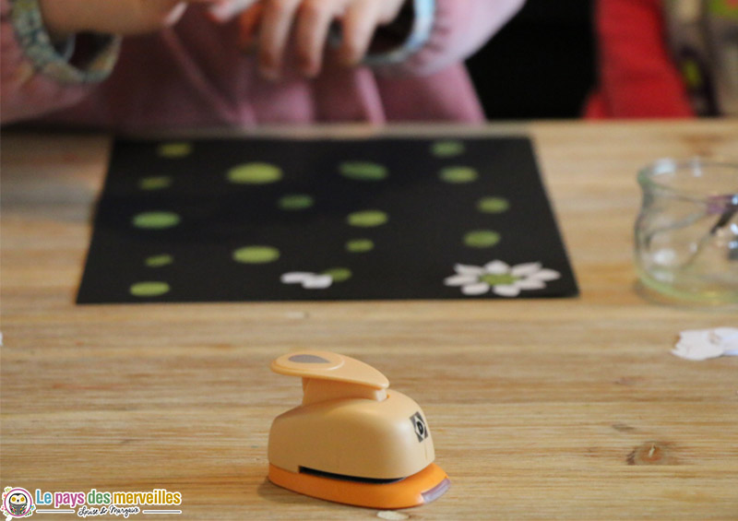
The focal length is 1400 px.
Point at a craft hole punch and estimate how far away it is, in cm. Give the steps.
Location: (351, 437)
Edge pixels: (272, 369), (436, 498)
Apparent span = √((436 − 272)² + (498 − 369)²) = 209 px
True span ≈ 9.5 cm
Depth = focal length × true span / apparent span = 1400 × 9.5 / 209 = 63.6 cm
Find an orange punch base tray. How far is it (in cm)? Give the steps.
Location: (367, 492)
Edge pixels: (269, 479), (445, 491)
Apparent span = √((445 − 269)² + (491 − 479)²) = 176 px
True span ≈ 8.0 cm
Depth = focal length × true span / apparent span = 1400 × 8.0 / 176 = 63.6 cm
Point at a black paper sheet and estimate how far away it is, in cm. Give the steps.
Location: (325, 222)
Edge pixels: (96, 222), (553, 222)
Apparent span = 553 − 96 = 457 px
True span ≈ 29.5 cm
Depth = focal length × true span / apparent span = 1400 × 29.5 / 457 = 90.4 cm
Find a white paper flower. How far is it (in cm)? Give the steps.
Location: (501, 278)
Edge pixels: (444, 281), (560, 276)
Apparent span = √((560 − 444)² + (281 − 276)²) = 116 px
True span ≈ 6.9 cm
Depth = focal length × true span / apparent span = 1400 × 6.9 / 116 = 83.3 cm
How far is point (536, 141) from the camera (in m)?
1.027
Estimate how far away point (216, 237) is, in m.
0.880
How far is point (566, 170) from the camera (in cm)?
97.8
